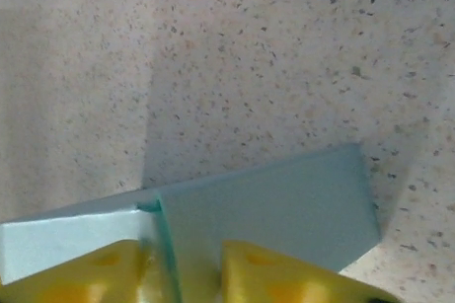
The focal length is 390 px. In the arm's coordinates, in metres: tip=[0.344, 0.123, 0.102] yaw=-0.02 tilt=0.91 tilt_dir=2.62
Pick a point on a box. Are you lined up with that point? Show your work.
Box: at (273, 210)
Where the gripper would land if it went straight down: (181, 259)
Gap right in the picture ≈ 0.004 m
Gap up in the picture ≈ 0.006 m
Picture right, in the arm's axes = (cos(yaw), sin(yaw)) = (cos(-0.02), sin(-0.02)) = (1.000, -0.020)
Picture up, in the arm's axes = (-sin(yaw), cos(yaw)) = (0.020, 1.000)
Move = gap right × picture right + gap up × picture up = 0.004 × (1.000, -0.020) + 0.006 × (0.020, 1.000) = (0.004, 0.006) m
Goal = tip + move = (0.344, 0.123) + (0.004, 0.006) = (0.348, 0.129) m
Length of the move = √(0.004² + 0.006²) = 0.007 m
Lined up (within 0.02 m)? 0.007 < 0.02, so yes
